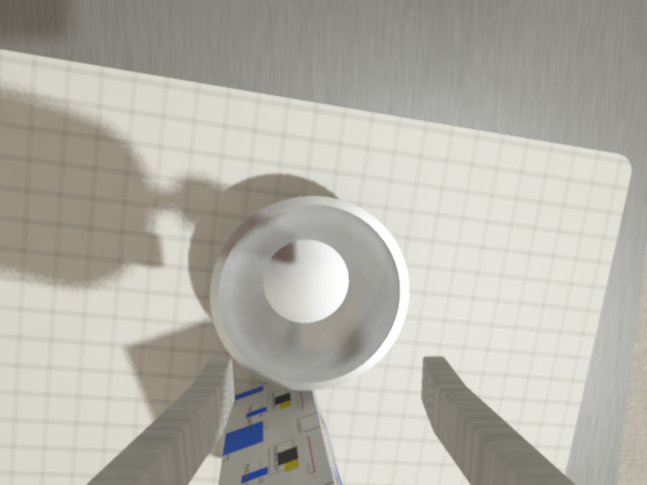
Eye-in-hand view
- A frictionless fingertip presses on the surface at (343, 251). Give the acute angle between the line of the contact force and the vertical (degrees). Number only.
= 40
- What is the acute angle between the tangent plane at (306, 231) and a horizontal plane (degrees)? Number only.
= 42
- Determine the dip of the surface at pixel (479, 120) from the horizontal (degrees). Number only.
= 0
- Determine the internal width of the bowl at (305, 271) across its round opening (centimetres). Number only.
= 9
